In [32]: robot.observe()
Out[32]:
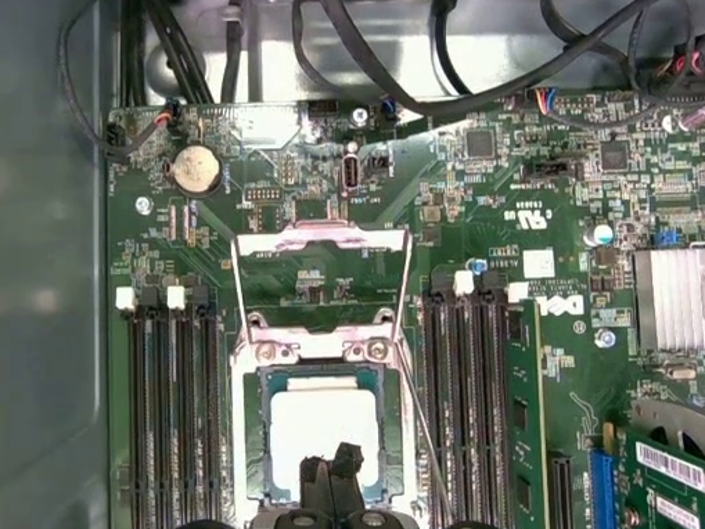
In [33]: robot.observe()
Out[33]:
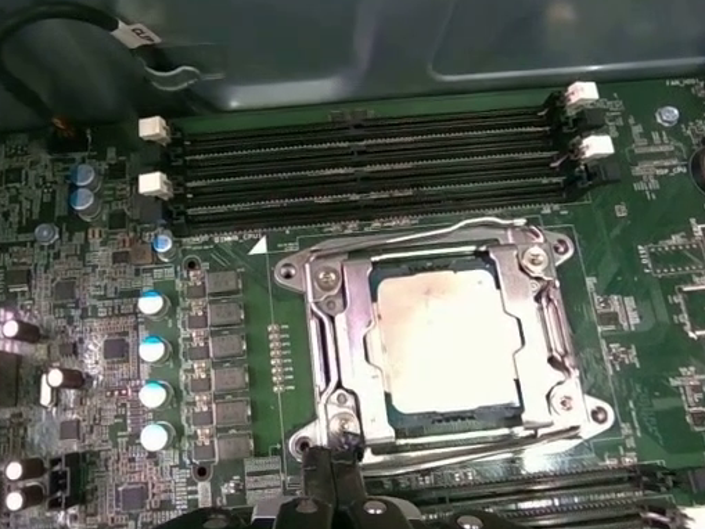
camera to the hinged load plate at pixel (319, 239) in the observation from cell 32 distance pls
Approximately 0.234 metres.
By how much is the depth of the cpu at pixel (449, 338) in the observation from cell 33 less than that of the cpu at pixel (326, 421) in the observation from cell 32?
0.050 metres.
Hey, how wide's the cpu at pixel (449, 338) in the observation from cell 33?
Approximately 0.048 metres.
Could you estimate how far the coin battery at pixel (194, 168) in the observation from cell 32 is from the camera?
Approximately 0.235 metres.
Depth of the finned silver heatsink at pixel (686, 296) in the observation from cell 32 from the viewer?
Approximately 0.227 metres.
